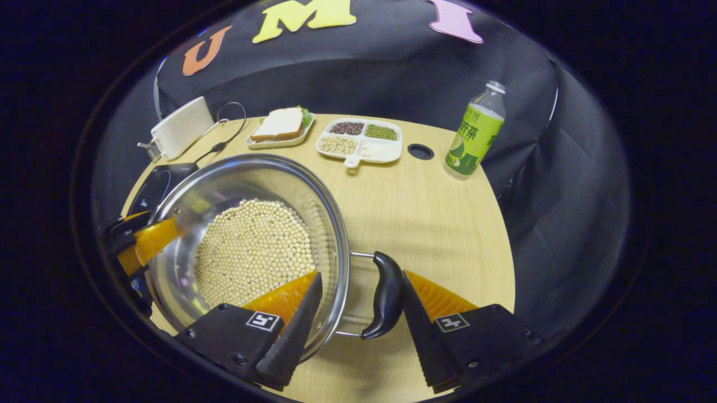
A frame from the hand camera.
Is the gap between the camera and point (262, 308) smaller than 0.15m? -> Yep.
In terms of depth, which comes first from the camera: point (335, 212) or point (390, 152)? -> point (335, 212)
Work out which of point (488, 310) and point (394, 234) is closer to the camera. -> point (488, 310)
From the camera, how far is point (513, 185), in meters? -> 0.621
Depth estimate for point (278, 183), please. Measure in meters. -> 0.203
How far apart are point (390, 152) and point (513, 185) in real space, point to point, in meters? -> 0.740
